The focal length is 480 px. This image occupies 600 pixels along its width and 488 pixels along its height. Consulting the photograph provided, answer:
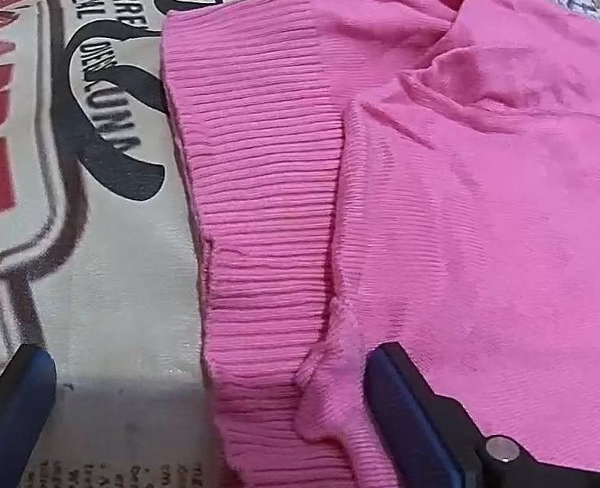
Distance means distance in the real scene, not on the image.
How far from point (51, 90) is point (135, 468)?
0.124 metres

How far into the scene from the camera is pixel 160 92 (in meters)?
0.148

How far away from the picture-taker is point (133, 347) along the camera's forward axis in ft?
0.372

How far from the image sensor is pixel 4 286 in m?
0.111

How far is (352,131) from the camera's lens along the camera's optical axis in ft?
0.442

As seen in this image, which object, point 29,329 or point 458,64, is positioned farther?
point 458,64

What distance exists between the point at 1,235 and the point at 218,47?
0.090 metres

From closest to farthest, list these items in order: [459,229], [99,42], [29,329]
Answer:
[29,329], [459,229], [99,42]

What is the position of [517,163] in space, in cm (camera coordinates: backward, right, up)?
(-14.5, 7.2, 2.5)

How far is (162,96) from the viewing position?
0.482 feet

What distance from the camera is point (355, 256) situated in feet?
0.406

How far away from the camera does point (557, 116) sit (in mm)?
153

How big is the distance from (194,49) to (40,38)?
7.6cm

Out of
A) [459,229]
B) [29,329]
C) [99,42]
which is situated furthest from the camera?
[99,42]

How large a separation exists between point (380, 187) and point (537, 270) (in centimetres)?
5.6

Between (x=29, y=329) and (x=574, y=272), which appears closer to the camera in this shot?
(x=29, y=329)

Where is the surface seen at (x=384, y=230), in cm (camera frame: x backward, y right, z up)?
(-12.8, 2.3, 0.3)

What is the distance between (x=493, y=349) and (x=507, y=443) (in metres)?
0.044

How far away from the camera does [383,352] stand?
0.107m

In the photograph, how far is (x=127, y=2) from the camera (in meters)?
0.190

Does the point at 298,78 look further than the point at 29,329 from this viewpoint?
Yes

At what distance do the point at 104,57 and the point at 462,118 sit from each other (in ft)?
0.418

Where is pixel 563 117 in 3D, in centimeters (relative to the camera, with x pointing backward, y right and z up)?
(-15.4, 10.0, 4.4)
